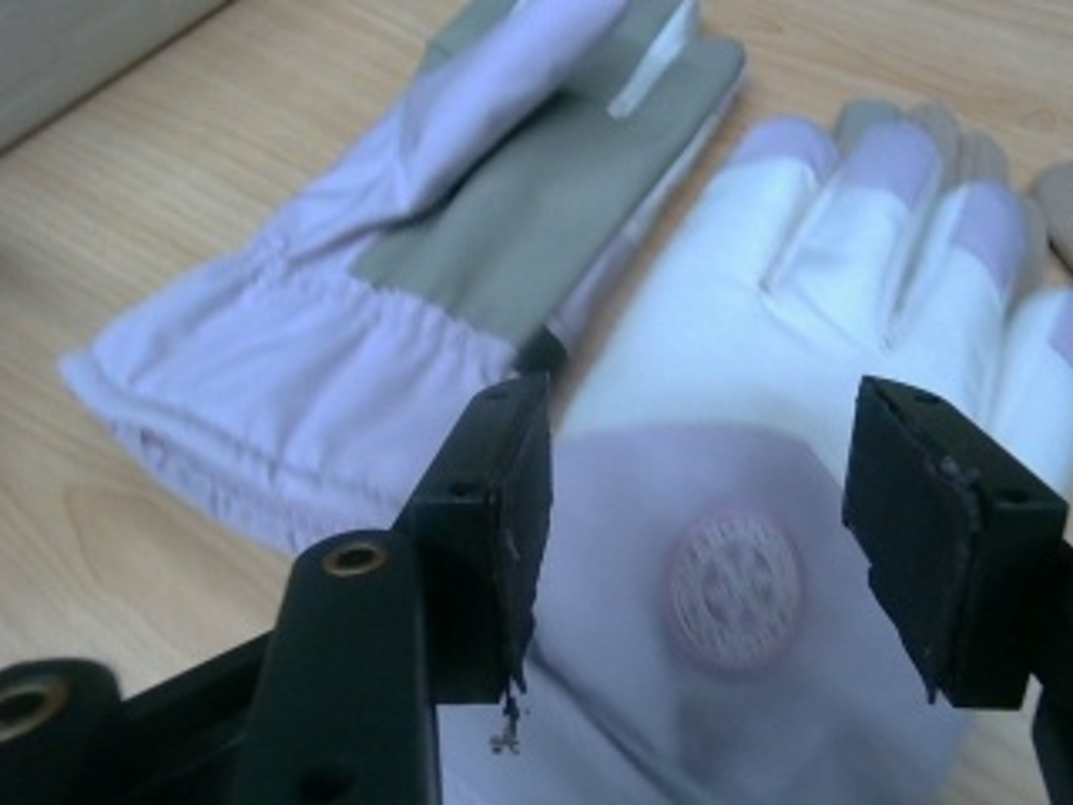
Question: The round stitched badge or the glove at (283,380): which one is nearer the camera?
Answer: round stitched badge

Question: Check whether the round stitched badge measures more than 0.01 metres from side to side.
Answer: yep

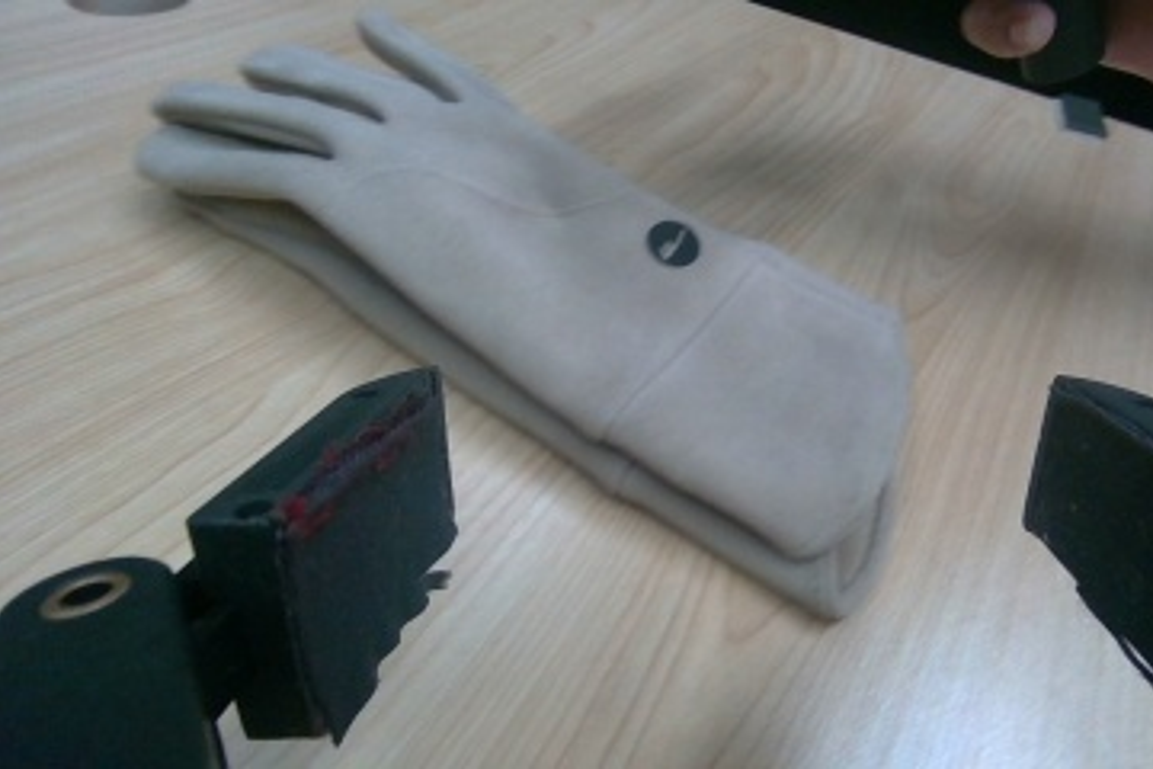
Question: Check whether the beige glove measures more than 0.04 metres from side to side.
Answer: yep

